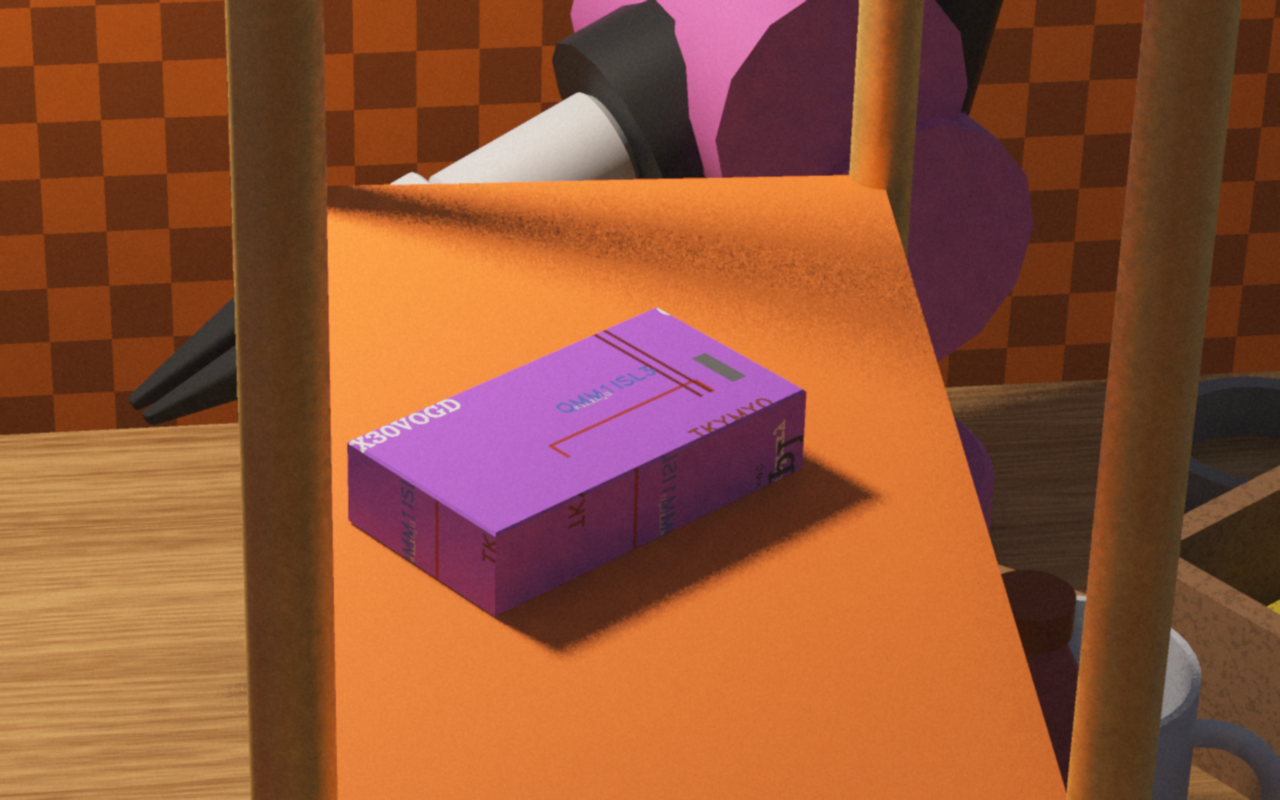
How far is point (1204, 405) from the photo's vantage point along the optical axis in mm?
1695

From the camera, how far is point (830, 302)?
1.236m

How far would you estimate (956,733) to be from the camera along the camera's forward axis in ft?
3.422

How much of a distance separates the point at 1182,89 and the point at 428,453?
1.021 feet

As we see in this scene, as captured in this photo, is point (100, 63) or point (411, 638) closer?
point (411, 638)

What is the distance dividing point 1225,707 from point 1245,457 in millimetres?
235

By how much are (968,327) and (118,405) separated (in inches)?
19.03

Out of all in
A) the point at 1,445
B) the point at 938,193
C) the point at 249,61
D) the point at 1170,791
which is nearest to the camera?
the point at 249,61

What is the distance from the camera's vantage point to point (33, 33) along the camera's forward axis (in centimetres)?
175.2

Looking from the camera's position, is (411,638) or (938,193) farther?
(938,193)

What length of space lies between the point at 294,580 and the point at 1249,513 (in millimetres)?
695

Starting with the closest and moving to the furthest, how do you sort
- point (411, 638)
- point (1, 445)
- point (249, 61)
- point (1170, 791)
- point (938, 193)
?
point (249, 61) < point (411, 638) < point (1170, 791) < point (938, 193) < point (1, 445)

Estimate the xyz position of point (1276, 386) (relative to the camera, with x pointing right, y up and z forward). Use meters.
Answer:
(0.270, 0.006, 1.699)

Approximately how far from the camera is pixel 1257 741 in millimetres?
1391

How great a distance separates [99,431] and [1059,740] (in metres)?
0.535

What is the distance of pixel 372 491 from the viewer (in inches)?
43.58

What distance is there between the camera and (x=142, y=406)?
1.454 m

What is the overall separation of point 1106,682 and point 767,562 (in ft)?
0.613

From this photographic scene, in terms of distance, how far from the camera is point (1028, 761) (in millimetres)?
1033

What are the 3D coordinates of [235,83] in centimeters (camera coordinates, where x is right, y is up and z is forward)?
(-8.5, 6.7, 84.3)

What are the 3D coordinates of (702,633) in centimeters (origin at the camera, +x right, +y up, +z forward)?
(1.7, -6.3, 107.9)

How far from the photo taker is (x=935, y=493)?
3.750 feet
